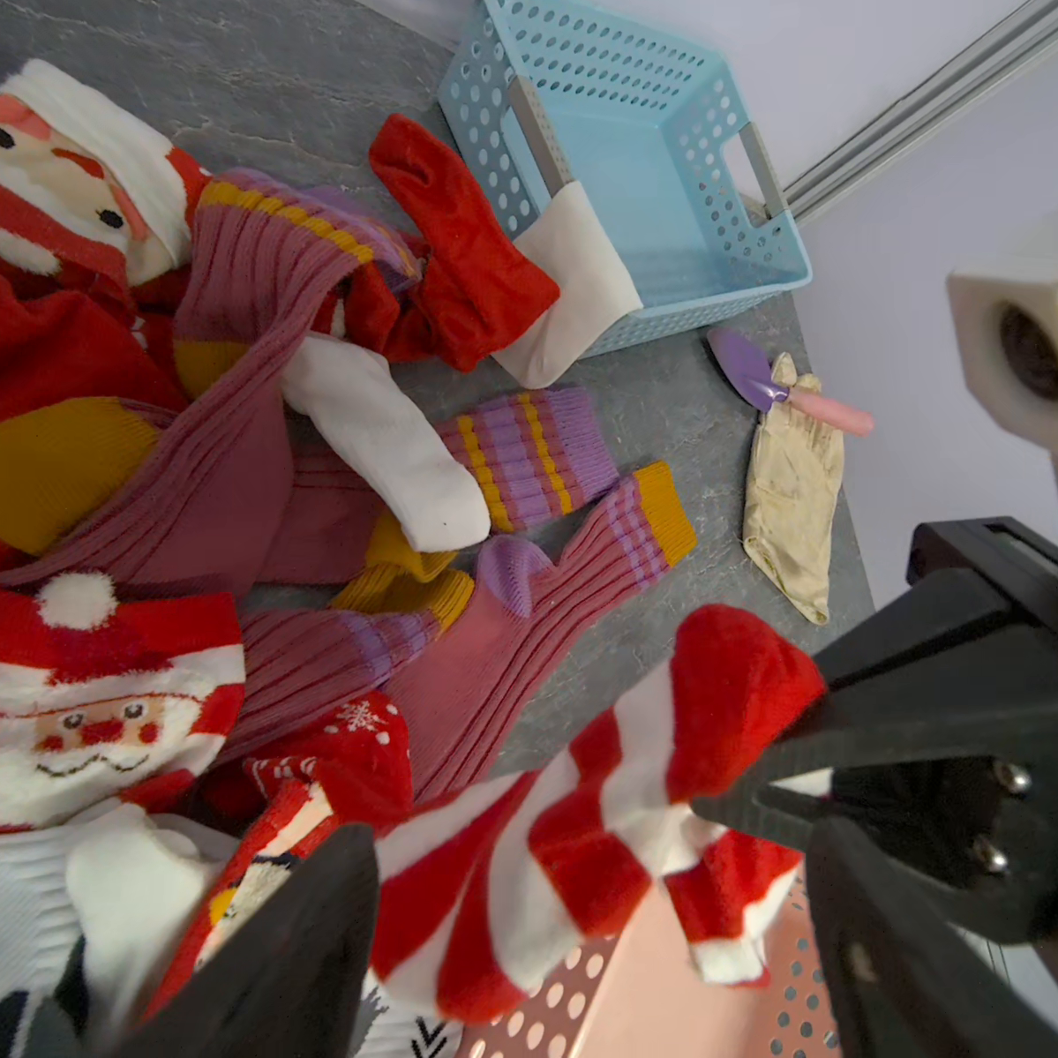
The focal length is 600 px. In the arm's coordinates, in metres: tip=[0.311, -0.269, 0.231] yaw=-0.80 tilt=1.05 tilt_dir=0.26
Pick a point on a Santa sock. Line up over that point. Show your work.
Santa sock: pixel (93, 692)
Spot straight below the gripper: (298, 818)
Gap right in the picture ~ -0.061 m
Gap up in the picture ~ 0.037 m
Picture right, in the arm's axes = (cos(yaw), sin(yaw)) = (cos(-0.80), sin(-0.80)) = (0.697, -0.717)
Picture up, in the arm's axes = (-sin(yaw), cos(yaw)) = (0.717, 0.697)
Move = gap right * picture right + gap up * picture up = -0.061 * (0.697, -0.717) + 0.037 * (0.717, 0.697) = (-0.016, 0.070) m
Target = tip + move = (0.311, -0.269) + (-0.016, 0.070) = (0.295, -0.199) m
Distance to move = sqrt((-0.016)**2 + 0.070**2) = 0.072 m
Lined up before moving (within 0.02 m)? 0.072 >= 0.02, so no
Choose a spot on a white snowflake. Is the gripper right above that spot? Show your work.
White snowflake: pixel (357, 717)
Spot straight below the gripper: (298, 818)
Gap right in the picture ~ 0.026 m
Gap up in the picture ~ 0.034 m
Picture right, in the arm's axes = (cos(yaw), sin(yaw)) = (cos(-0.80), sin(-0.80)) = (0.697, -0.717)
Picture up, in the arm's axes = (-sin(yaw), cos(yaw)) = (0.717, 0.697)
Move = gap right * picture right + gap up * picture up = 0.026 * (0.697, -0.717) + 0.034 * (0.717, 0.697) = (0.042, 0.005) m
Target = tip + move = (0.311, -0.269) + (0.042, 0.005) = (0.353, -0.264) m
Distance to move = sqrt(0.042**2 + 0.005**2) = 0.042 m
Lined up (within 0.02 m)? 0.042 >= 0.02, so no
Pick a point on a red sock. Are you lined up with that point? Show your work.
Red sock: pixel (481, 295)
Spot straight below the gripper: (298, 818)
Gap right in the picture ~ 0.055 m
Gap up in the picture ~ 0.239 m
Picture right, in the arm's axes = (cos(yaw), sin(yaw)) = (cos(-0.80), sin(-0.80)) = (0.697, -0.717)
Picture up, in the arm's axes = (-sin(yaw), cos(yaw)) = (0.717, 0.697)
Move = gap right * picture right + gap up * picture up = 0.055 * (0.697, -0.717) + 0.239 * (0.717, 0.697) = (0.210, 0.127) m
Target = tip + move = (0.311, -0.269) + (0.210, 0.127) = (0.521, -0.142) m
Distance to move = sqrt(0.210**2 + 0.127**2) = 0.245 m
Lined up (within 0.02 m)? 0.245 >= 0.02, so no
